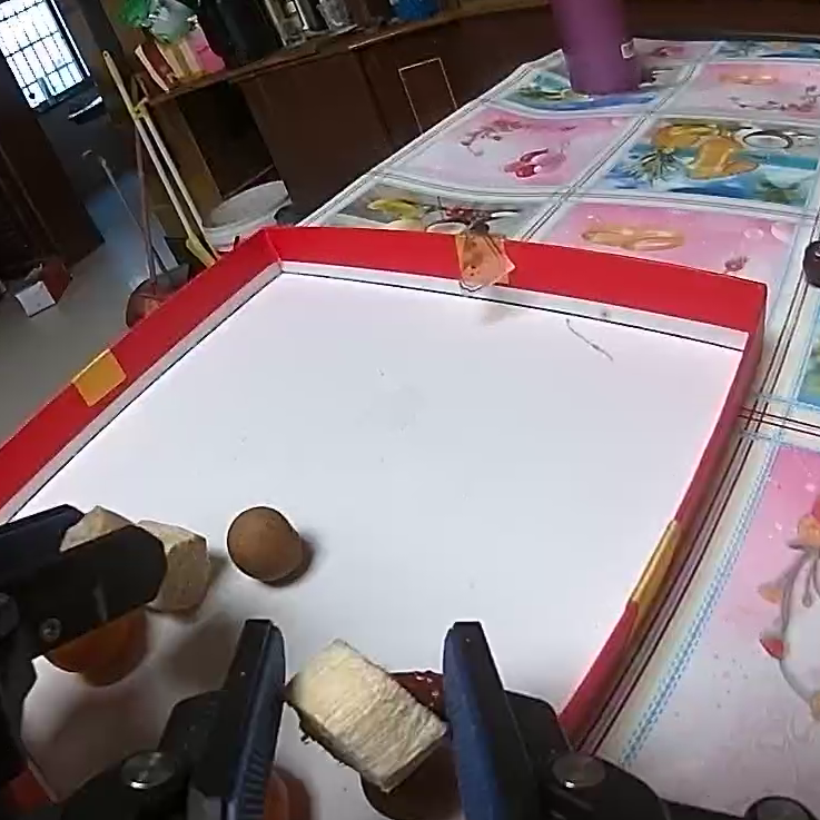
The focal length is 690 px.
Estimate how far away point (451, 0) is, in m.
1.25
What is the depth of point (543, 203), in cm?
35.9
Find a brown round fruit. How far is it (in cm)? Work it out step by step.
Location: (268, 552)
Edges: (238, 515), (290, 576)
Span in the image = √((290 - 238)² + (576 - 515)²) = 80 px
True span ≈ 2.4 cm
Distance from the camera = focal length × true span / span in the image = 690 × 2.4 / 80 = 20.7 cm
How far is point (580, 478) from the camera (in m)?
0.20
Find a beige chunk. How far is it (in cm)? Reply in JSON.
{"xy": [348, 702], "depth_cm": 11.5}
